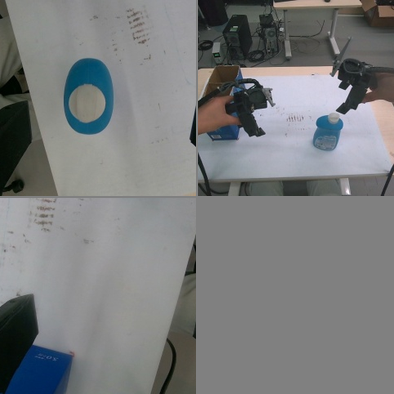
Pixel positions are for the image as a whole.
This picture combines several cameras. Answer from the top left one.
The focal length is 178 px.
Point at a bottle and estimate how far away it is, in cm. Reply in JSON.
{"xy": [87, 100], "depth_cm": 15.6}
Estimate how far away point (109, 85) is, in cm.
18.8
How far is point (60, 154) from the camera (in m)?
0.35
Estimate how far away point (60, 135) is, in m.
0.35
